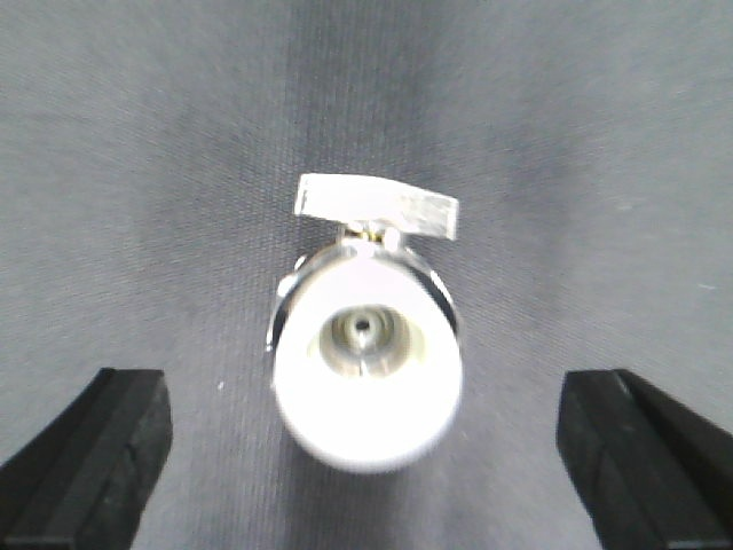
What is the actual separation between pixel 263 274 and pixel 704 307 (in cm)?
17.1

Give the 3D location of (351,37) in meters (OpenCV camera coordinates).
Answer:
(-0.006, -0.084, 0.219)

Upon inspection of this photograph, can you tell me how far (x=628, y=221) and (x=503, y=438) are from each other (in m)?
0.10

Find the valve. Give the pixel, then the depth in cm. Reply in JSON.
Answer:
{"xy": [367, 379], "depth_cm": 17.3}

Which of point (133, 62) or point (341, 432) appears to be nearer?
point (341, 432)

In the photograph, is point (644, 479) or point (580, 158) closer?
point (644, 479)

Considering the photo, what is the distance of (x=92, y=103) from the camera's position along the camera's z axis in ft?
0.72

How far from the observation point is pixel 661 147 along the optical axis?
0.712 feet

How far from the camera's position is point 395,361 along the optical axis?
17.6 centimetres

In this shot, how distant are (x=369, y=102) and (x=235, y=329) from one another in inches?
4.08

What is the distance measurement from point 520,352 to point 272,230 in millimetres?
108

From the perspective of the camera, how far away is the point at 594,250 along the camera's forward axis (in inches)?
8.62

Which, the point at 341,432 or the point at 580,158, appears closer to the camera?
the point at 341,432

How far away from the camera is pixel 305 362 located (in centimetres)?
15.5

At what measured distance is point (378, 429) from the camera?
0.16 metres

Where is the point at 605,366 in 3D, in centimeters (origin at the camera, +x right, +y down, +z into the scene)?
(9.3, 4.3, 22.2)

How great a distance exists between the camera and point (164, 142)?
0.722 feet

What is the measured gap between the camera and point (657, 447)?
89 mm
